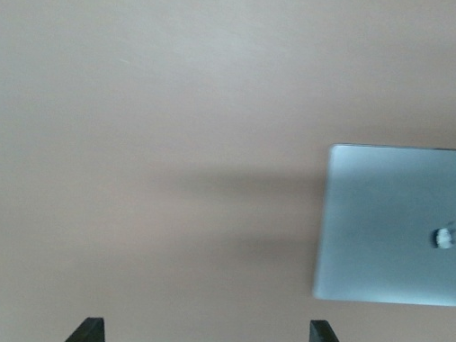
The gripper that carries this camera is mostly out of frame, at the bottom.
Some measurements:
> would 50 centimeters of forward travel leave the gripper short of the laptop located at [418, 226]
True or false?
False
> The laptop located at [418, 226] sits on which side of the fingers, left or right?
Right
